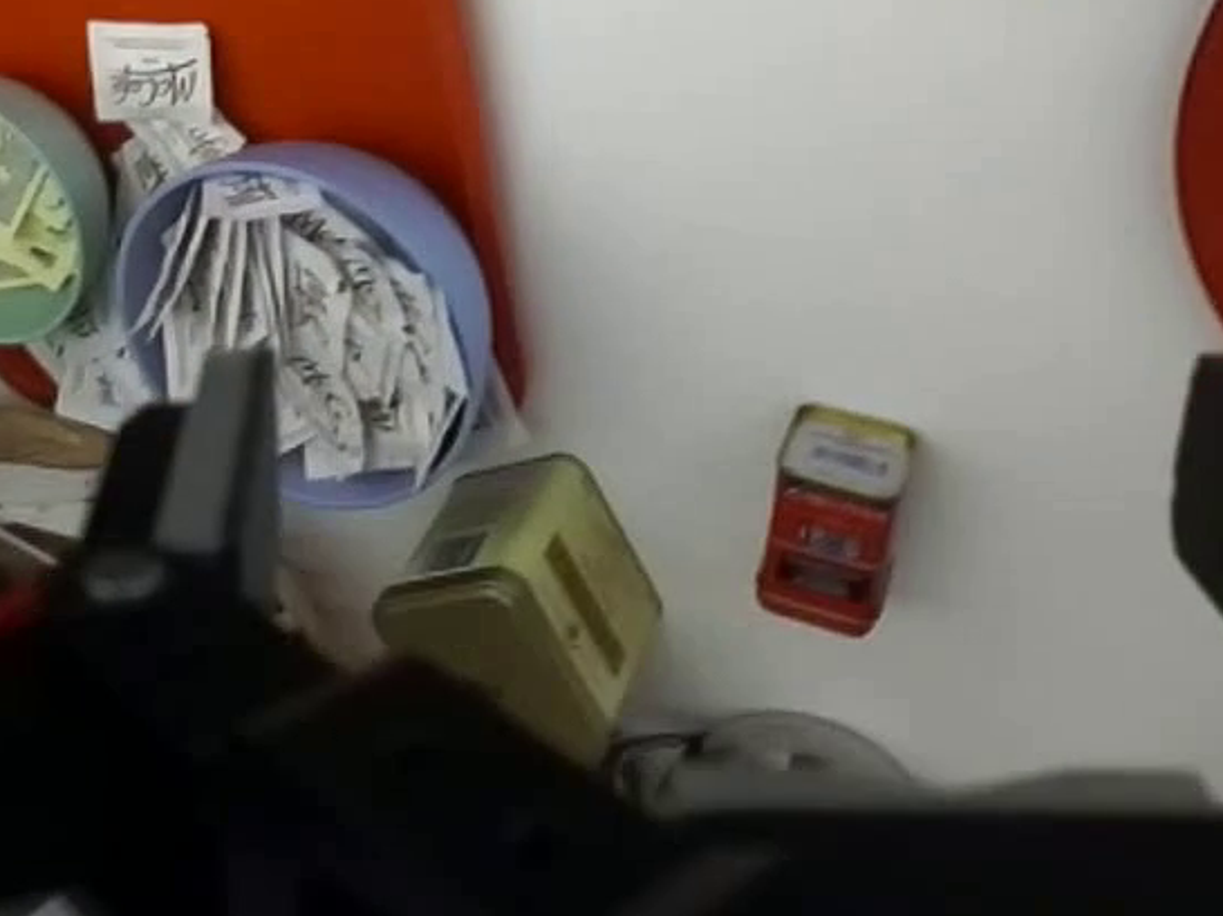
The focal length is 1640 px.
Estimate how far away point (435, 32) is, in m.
0.603
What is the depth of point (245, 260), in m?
0.603
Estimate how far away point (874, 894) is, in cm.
8.8
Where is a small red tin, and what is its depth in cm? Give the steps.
Location: (834, 525)
Endpoints: (809, 626), (857, 414)
Size in pixels = sqrt((857 - 809)^2 + (626 - 414)^2) = 217 px
Actual size: about 8.1 cm
Depth = focal length * actual size / size in pixels = 1640 * 8.1 / 217 = 61.2 cm
